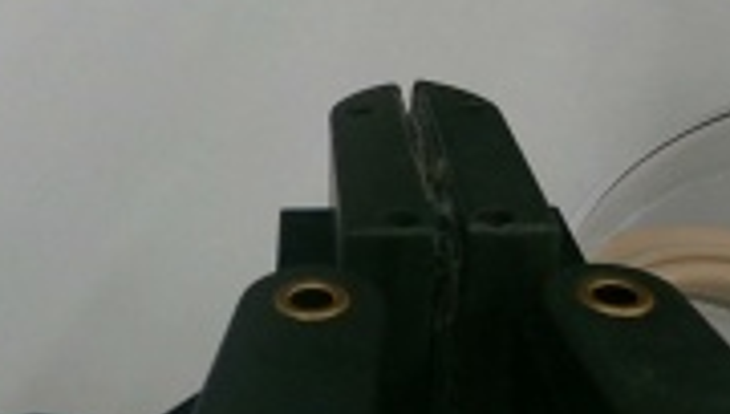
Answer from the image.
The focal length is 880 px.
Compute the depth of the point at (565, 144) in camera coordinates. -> About 281 mm from the camera.
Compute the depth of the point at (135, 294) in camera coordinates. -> About 211 mm from the camera.
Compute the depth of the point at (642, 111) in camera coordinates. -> About 299 mm from the camera.
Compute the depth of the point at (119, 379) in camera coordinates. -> About 198 mm from the camera.
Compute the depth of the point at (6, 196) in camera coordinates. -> About 218 mm from the camera.
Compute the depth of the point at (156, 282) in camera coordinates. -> About 215 mm from the camera.
